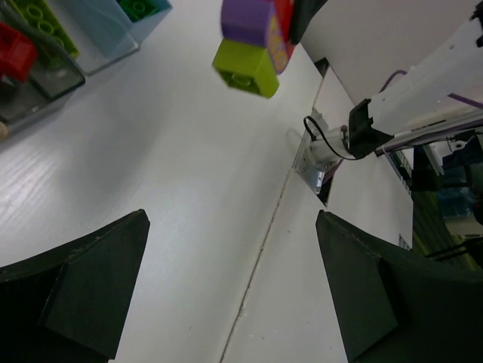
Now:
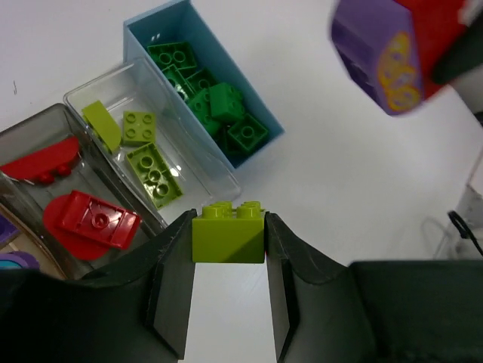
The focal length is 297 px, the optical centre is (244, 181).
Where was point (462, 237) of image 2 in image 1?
[312, 140]
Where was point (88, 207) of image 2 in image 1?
out of view
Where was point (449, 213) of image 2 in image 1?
[303, 121]
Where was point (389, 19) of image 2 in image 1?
moved
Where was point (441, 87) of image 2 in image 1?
moved
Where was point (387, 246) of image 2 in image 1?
[262, 142]
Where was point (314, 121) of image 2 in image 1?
[195, 31]
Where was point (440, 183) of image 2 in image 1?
[295, 103]
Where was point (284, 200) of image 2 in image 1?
[175, 88]
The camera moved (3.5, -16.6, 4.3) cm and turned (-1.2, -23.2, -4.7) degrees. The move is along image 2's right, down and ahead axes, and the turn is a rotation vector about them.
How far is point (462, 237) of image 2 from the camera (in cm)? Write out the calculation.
Match in image 1: (312, 140)
Lens distortion: small
Corrected for the turn = (312, 140) rotated by (1.2, 23.2, 4.7) degrees = (465, 137)
Shift in y = 137 - 237 = -100 px
Pixels from centre = 137 - 181 = -44 px
Depth = (focal length × move down - pixels from centre × move ahead) / shift = (297 × (-16.6) - (-44) × 4.3) / (-100) = (-4930.2 - (-189.2)) / (-100) = -4741 / (-100) = 47.4 cm
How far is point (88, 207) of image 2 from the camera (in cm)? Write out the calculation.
Match in image 1: out of view, so can't triangulate
Estimated depth ≈ 24.2 cm
